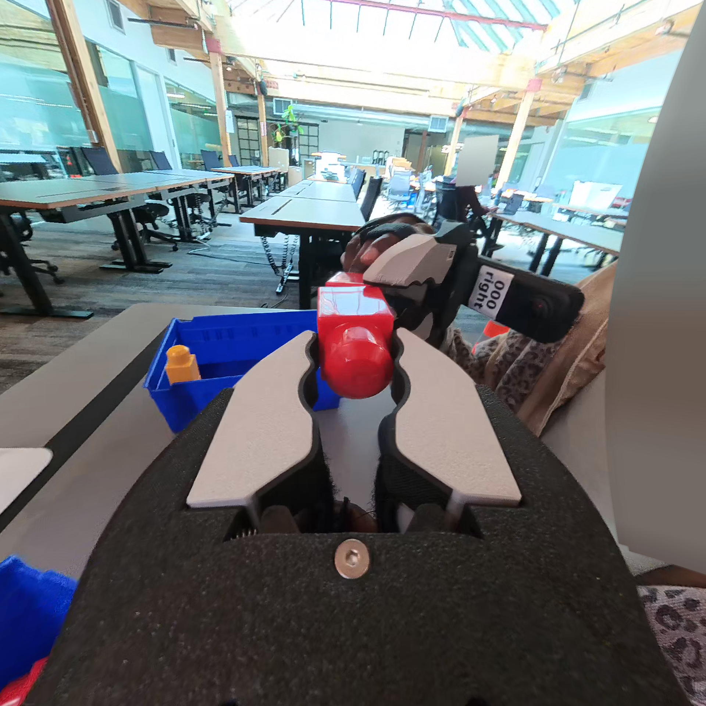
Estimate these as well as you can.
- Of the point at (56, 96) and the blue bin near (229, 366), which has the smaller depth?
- The blue bin near (229, 366)
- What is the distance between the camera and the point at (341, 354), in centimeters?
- 11.0cm
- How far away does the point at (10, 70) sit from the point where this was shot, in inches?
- 143.4in
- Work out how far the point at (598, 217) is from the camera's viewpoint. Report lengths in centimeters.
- 410.7cm
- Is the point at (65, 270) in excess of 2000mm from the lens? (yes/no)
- Yes
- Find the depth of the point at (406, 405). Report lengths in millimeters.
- 86mm
